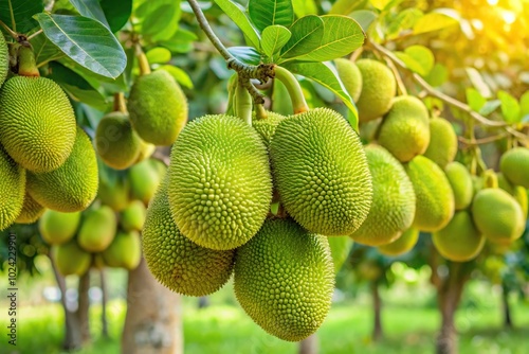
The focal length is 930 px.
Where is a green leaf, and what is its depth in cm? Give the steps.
Pixel: (85, 42)
Edge pixels: (37, 14), (124, 67)
Size in pixels = √((124 - 37)² + (67 - 14)²) = 102 px
Actual size ≈ 19.8 cm
Depth = focal length × actual size / size in pixels = 930 × 19.8 / 102 = 180.5 cm
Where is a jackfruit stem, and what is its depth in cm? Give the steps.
Pixel: (292, 89)
Edge pixels: (279, 67), (305, 111)
Size in pixels = √((305 - 279)² + (111 - 67)²) = 51 px
Actual size ≈ 10.2 cm
Depth = focal length × actual size / size in pixels = 930 × 10.2 / 51 = 186.0 cm
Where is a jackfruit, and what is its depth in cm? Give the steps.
Pixel: (219, 181)
Edge pixels: (218, 116), (221, 249)
Size in pixels = √((221 - 218)² + (249 - 116)²) = 133 px
Actual size ≈ 23.9 cm
Depth = focal length × actual size / size in pixels = 930 × 23.9 / 133 = 167.1 cm
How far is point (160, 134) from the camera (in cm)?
221.7
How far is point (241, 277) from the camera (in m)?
1.744
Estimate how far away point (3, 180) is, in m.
1.777
